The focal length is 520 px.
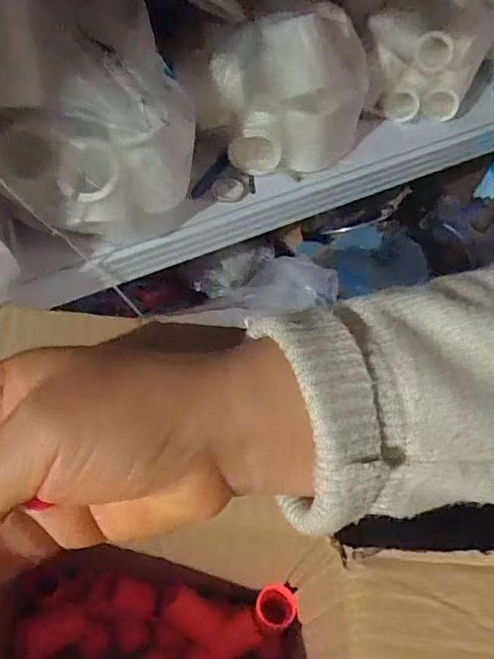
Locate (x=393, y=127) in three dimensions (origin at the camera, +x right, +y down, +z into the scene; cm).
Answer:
(21.1, -29.1, 76.9)

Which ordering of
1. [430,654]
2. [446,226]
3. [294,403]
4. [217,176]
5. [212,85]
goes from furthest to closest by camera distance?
[446,226]
[217,176]
[212,85]
[430,654]
[294,403]

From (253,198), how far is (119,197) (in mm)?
199

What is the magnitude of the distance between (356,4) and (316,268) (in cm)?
49.9

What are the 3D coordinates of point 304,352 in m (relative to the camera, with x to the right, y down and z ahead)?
(0.019, 0.007, 0.173)

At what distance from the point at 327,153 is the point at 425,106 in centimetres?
21.7

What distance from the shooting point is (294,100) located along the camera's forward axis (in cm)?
62.8

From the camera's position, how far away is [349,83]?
67.8cm

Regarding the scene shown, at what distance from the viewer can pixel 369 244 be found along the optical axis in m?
0.683

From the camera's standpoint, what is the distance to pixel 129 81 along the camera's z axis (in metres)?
0.497

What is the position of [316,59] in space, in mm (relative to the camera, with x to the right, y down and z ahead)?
(81, -316, 619)

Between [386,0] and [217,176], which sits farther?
[386,0]

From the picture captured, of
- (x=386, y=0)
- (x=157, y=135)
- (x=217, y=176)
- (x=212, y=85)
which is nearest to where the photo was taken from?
(x=157, y=135)

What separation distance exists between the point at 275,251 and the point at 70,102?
39.0 cm

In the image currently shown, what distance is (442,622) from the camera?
20.4cm

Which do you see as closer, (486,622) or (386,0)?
(486,622)

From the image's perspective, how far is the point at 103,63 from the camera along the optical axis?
491 millimetres

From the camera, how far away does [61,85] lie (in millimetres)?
484

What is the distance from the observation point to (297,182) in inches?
26.95

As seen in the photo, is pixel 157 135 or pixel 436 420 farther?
pixel 157 135

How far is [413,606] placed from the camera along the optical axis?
209 mm

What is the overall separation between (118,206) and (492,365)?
1.392ft

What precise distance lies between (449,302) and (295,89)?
0.509 meters
